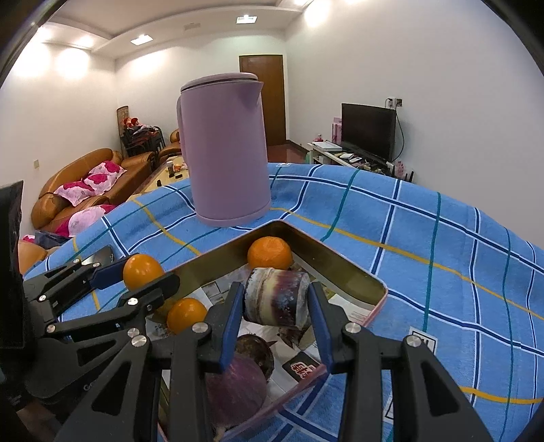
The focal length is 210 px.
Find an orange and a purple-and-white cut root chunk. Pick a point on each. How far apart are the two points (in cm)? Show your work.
Orange: pixel (270, 253), depth ≈ 21.1 cm
Purple-and-white cut root chunk: pixel (277, 299), depth ≈ 10.6 cm
Offset in the image plane ≈ 1.5 cm
Depth offset = 21.1 - 10.6 = 10.5 cm
Total distance = sqrt(offset in the image plane^2 + depth offset^2) = sqrt(1.5^2 + 10.5^2) = 10.6 cm
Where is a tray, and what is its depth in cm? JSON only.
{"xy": [343, 269], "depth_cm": 18.9}
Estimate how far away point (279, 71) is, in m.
3.268
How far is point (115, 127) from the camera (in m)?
2.828
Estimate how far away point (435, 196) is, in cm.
25.9
